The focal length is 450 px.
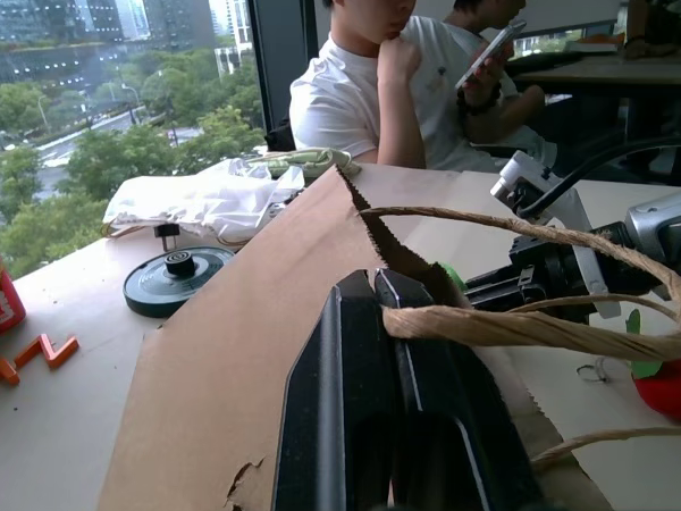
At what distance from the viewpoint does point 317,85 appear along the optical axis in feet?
2.99

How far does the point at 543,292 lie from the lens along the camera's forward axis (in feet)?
0.94

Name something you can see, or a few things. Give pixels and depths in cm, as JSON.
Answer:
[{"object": "twine handle", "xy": [518, 331], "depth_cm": 6.5}]

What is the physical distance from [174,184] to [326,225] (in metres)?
0.55

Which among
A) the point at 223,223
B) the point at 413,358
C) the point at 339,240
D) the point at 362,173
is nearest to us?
the point at 413,358

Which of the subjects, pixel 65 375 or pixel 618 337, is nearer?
pixel 618 337

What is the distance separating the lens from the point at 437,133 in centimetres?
98.0

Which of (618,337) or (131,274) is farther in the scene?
(131,274)

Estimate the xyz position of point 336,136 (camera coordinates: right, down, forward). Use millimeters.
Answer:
(-8, -232, 882)

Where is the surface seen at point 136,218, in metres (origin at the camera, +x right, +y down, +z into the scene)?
(-0.268, -0.049, 0.585)

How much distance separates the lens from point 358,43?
90.3 centimetres

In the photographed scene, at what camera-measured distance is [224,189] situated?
0.60 meters

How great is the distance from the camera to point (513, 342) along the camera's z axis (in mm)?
66

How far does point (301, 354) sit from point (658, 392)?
28.9 cm

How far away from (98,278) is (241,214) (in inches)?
7.17

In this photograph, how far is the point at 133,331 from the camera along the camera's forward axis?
0.41m

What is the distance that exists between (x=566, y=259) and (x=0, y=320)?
0.50m

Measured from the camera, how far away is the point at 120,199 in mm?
640
